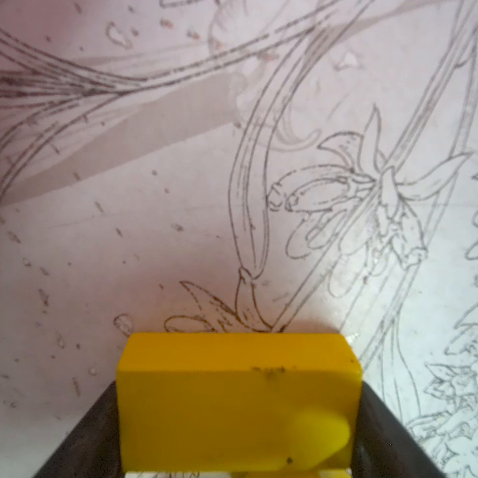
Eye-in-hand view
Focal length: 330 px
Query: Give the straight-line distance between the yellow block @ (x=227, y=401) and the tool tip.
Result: 16 mm
